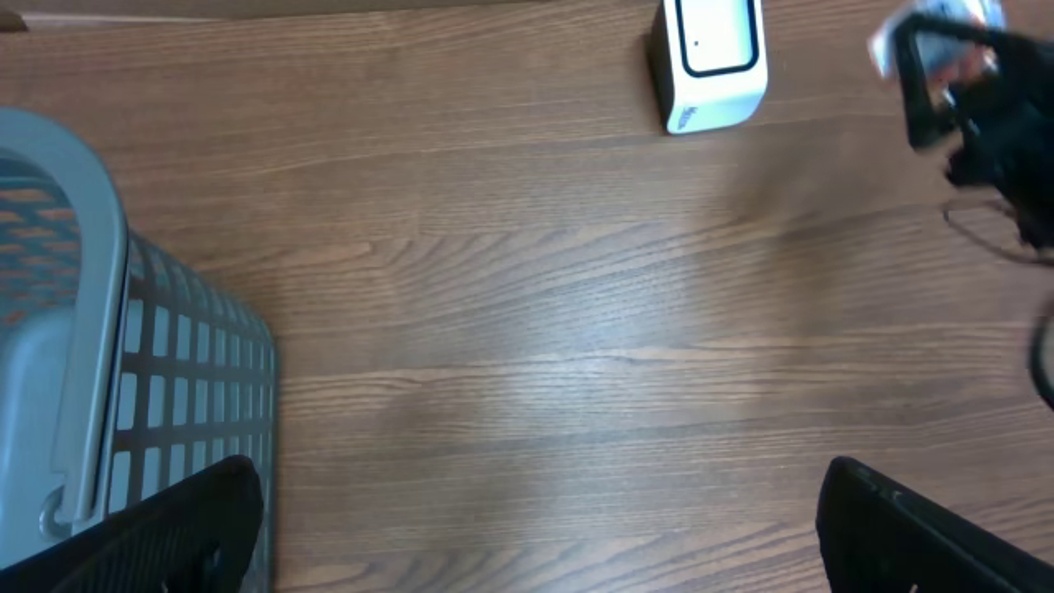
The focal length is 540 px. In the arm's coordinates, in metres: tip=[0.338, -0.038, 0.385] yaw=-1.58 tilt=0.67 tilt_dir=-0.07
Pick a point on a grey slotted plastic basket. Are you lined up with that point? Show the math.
Grey slotted plastic basket: pixel (140, 359)
Spot straight below the gripper: (506, 429)
Error right in the image: about -0.180 m
Error up in the image: about 0.036 m
Image right, in the arm's axes = (cos(yaw), sin(yaw)) = (cos(-1.58), sin(-1.58)) = (-0.009, -1.000)
Image up, in the arm's axes = (-sin(yaw), cos(yaw)) = (1.000, -0.009)
Move = error right * image right + error up * image up = -0.180 * (-0.009, -1.000) + 0.036 * (1.000, -0.009) = (0.038, 0.180) m
Goal = tip + move = (0.338, -0.038) + (0.038, 0.180) = (0.376, 0.142) m
Distance to move = sqrt(0.038^2 + 0.180^2) = 0.184 m
Lined up (within 0.02 m)? 0.184 >= 0.02, so no
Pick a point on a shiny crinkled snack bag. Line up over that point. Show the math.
Shiny crinkled snack bag: pixel (946, 51)
Spot straight below the gripper: (506, 429)
Error right in the image: about 0.246 m
Error up in the image: about 0.217 m
Image right, in the arm's axes = (cos(yaw), sin(yaw)) = (cos(-1.58), sin(-1.58)) = (-0.009, -1.000)
Image up, in the arm's axes = (-sin(yaw), cos(yaw)) = (1.000, -0.009)
Move = error right * image right + error up * image up = 0.246 * (-0.009, -1.000) + 0.217 * (1.000, -0.009) = (0.215, -0.248) m
Goal = tip + move = (0.338, -0.038) + (0.215, -0.248) = (0.553, -0.286) m
Distance to move = sqrt(0.215^2 + (-0.248)^2) = 0.328 m
Lined up to begin with (within 0.02 m)? 0.328 >= 0.02, so no
